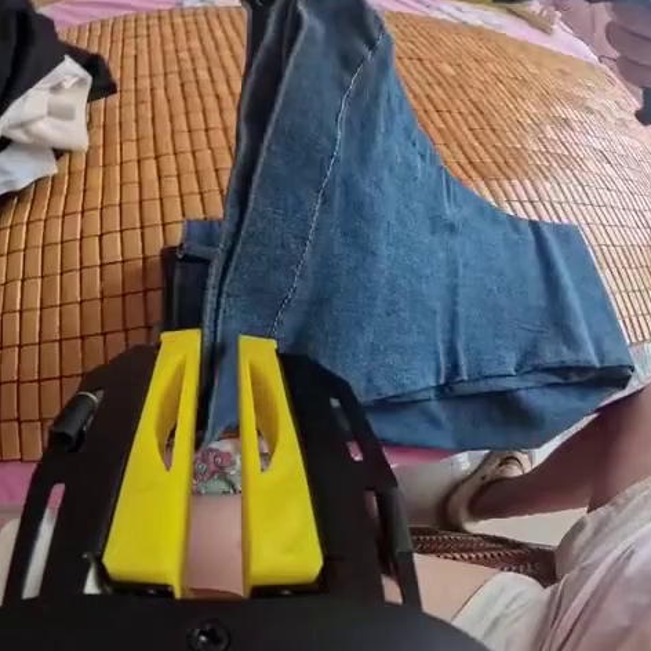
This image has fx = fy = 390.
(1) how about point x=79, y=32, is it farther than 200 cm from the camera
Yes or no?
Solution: No.
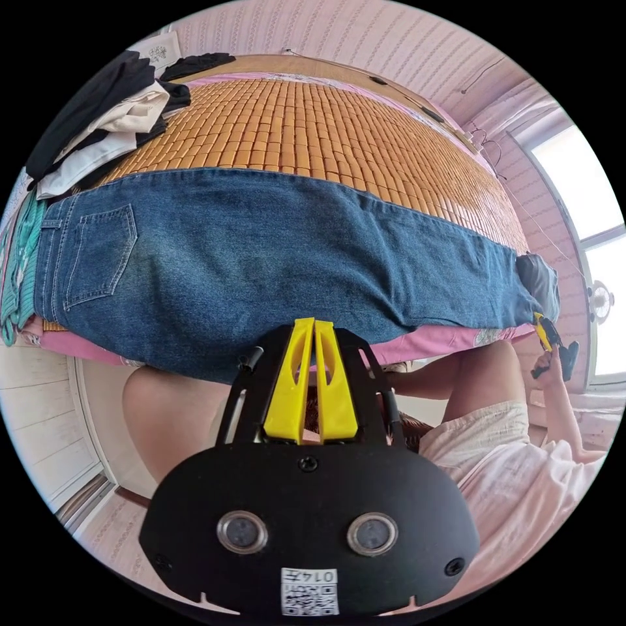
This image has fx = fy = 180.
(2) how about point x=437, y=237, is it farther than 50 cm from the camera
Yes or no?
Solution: No.
